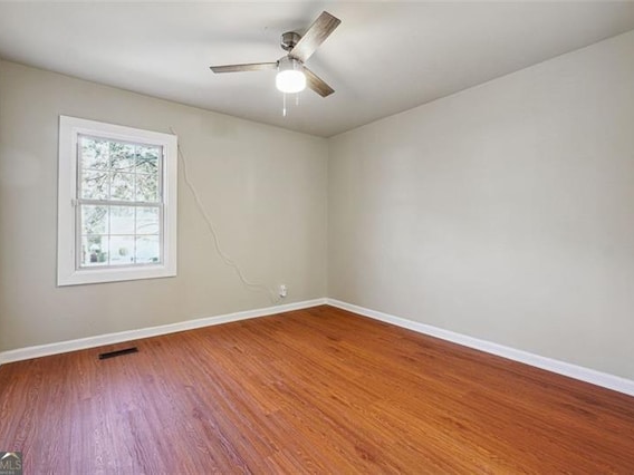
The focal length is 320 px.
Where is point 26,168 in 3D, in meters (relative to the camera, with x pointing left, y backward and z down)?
(2.57, -2.72, -0.61)

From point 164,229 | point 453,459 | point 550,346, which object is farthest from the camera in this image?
point 164,229

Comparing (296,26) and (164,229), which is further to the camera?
(164,229)

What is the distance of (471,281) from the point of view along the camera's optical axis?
320cm

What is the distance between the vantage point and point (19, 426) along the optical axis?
5.91 feet

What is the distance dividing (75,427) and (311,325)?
2450mm

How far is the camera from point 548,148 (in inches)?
106

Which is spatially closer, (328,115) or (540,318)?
(540,318)

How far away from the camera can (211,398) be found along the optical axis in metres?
2.16

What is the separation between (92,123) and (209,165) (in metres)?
1.19

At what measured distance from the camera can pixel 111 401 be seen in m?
2.10

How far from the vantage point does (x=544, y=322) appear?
2718mm

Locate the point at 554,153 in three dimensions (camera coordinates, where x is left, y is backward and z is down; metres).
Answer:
(-1.96, -2.65, -0.70)

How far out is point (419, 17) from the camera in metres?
2.15

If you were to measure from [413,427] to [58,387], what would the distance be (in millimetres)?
2483

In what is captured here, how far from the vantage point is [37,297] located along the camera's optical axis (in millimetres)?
2784

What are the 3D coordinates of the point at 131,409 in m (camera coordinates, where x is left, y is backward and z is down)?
(1.21, -2.02, 1.12)

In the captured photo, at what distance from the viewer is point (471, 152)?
3.19m

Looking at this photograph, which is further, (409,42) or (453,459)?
(409,42)

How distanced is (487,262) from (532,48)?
5.96 ft

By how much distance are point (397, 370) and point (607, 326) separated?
5.19 feet

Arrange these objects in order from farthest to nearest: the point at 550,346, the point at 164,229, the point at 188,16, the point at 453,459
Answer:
1. the point at 164,229
2. the point at 550,346
3. the point at 188,16
4. the point at 453,459

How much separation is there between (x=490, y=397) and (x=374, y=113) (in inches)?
124
